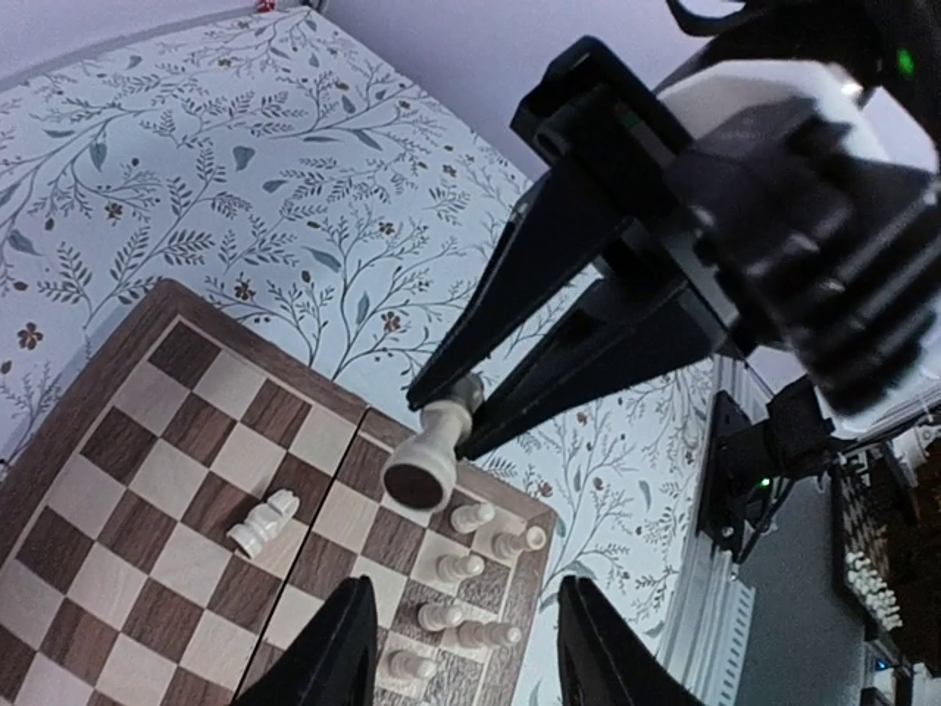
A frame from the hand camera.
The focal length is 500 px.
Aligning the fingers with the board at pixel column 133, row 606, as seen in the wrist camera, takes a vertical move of 0.09 m down.
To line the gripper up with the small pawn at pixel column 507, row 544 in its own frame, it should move 0.02 m right and 0.13 m down.
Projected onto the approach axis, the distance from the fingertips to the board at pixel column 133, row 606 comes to 0.04 m.
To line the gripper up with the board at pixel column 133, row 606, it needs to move 0.15 m left.
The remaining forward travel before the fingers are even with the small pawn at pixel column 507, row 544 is 0.13 m.
